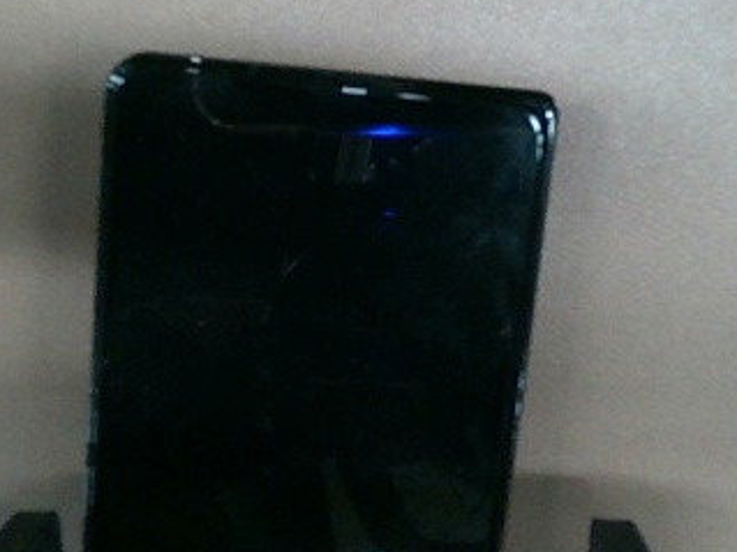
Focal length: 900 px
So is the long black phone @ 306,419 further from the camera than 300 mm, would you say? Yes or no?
No

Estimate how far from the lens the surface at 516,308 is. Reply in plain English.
134 mm from the camera.

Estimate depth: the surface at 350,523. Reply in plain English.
144 mm from the camera.

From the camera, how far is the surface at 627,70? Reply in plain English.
The surface at 627,70 sits about 146 mm away.

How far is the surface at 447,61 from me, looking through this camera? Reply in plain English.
Maybe 147 mm.

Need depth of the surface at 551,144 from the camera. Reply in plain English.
Close to 129 mm.

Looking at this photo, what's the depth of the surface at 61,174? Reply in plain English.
Somewhere near 154 mm.

